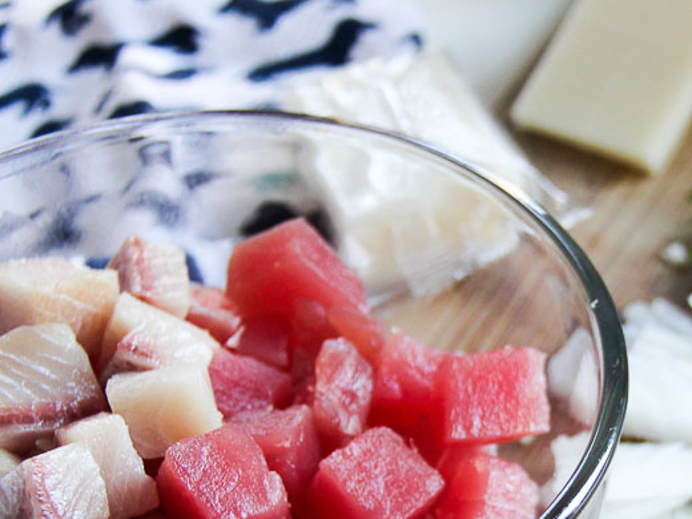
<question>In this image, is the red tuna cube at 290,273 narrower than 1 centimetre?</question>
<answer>Nope.</answer>
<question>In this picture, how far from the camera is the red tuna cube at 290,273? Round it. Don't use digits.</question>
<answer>Forty-seven centimetres.</answer>
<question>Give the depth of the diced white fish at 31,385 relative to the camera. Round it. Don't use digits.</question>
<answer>Forty-three centimetres.</answer>
